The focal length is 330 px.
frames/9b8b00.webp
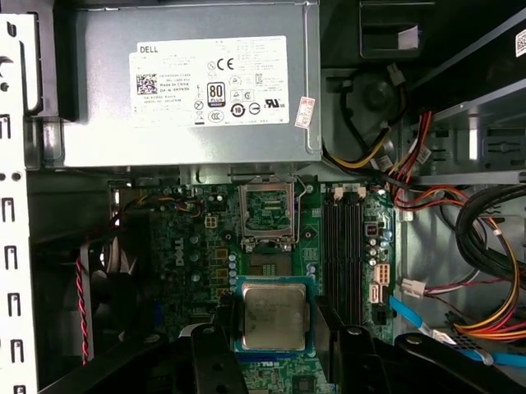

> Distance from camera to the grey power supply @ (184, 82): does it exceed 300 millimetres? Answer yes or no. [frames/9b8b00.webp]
no
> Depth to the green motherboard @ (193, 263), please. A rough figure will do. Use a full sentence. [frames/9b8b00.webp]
By my estimate, the green motherboard @ (193, 263) is 309 millimetres from the camera.
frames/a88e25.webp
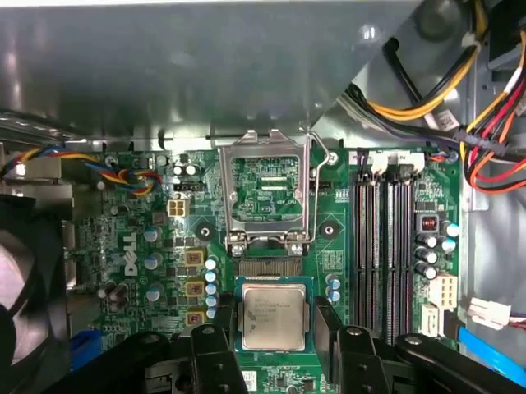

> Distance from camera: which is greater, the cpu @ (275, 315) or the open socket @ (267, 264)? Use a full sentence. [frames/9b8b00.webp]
Of the pair the cpu @ (275, 315) and the open socket @ (267, 264), the one farther out is the open socket.
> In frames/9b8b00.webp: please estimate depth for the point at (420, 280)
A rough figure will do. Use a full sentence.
The camera sees the point at (420, 280) at a depth of 325 millimetres.
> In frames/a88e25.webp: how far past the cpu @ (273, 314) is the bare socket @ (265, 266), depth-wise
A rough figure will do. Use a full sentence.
The difference in camera distance, the bare socket @ (265, 266) minus the cpu @ (273, 314), is 41 millimetres.
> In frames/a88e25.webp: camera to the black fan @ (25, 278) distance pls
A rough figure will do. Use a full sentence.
The black fan @ (25, 278) is at a depth of 135 millimetres.
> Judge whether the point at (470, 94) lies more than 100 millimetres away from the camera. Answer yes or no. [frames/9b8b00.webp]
yes
